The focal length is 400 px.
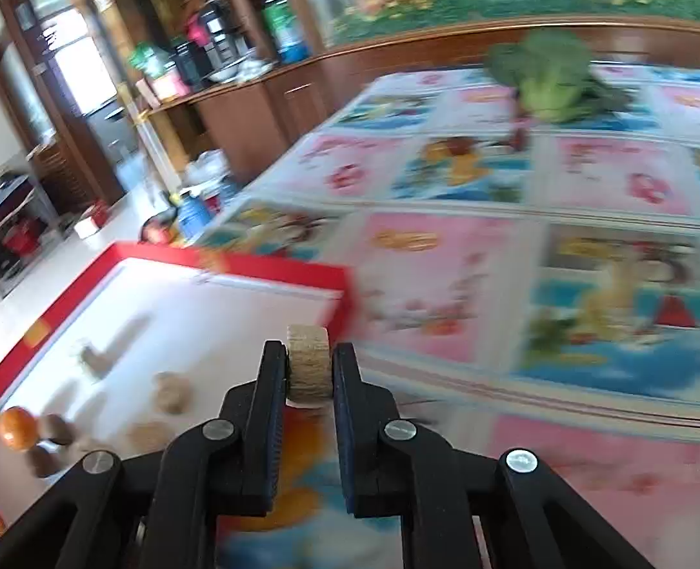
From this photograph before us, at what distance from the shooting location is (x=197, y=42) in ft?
4.51

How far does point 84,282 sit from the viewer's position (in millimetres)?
314

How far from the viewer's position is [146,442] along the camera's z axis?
0.18 meters

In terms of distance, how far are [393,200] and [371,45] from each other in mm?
1105

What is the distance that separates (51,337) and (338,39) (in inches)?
54.43

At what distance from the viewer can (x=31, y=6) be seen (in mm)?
1920

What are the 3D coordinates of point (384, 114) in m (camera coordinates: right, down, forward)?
(0.049, -0.223, 0.491)

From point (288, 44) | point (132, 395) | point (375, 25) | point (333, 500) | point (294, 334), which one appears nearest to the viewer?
point (294, 334)

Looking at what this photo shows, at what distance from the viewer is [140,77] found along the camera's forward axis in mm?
1585

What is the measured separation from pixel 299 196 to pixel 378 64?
1075mm

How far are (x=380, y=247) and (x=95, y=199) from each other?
3.66 m

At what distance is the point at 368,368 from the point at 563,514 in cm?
16.3

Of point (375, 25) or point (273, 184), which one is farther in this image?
point (375, 25)

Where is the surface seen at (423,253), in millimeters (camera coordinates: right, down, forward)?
(51, -21, 273)

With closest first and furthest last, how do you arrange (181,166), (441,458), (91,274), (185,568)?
1. (185,568)
2. (441,458)
3. (91,274)
4. (181,166)

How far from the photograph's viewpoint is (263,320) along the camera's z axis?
258 millimetres

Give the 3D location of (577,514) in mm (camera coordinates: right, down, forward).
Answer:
(42, 42, 55)

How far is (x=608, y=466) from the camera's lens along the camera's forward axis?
0.13 metres

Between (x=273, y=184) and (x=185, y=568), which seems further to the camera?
(x=273, y=184)

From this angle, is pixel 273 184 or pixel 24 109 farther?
pixel 24 109

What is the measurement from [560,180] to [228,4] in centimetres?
176.3

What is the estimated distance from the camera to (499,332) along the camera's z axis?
207mm

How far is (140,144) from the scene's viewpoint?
6.124 feet
